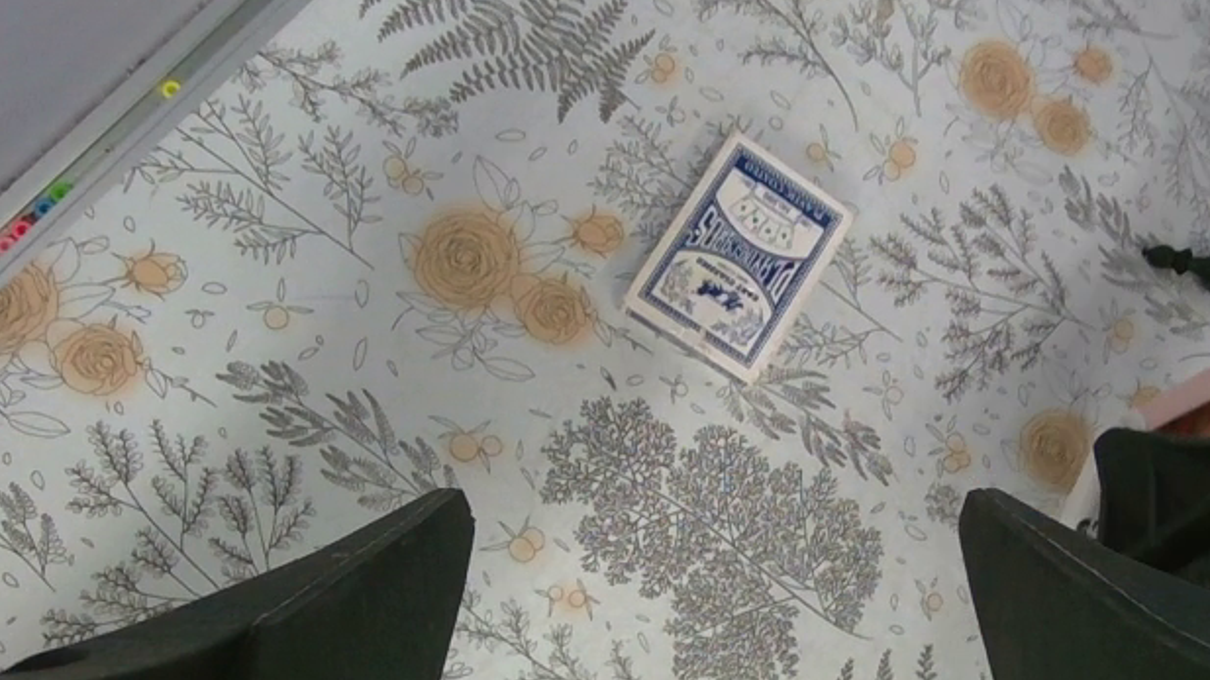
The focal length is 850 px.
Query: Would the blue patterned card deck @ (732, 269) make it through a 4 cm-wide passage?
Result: No.
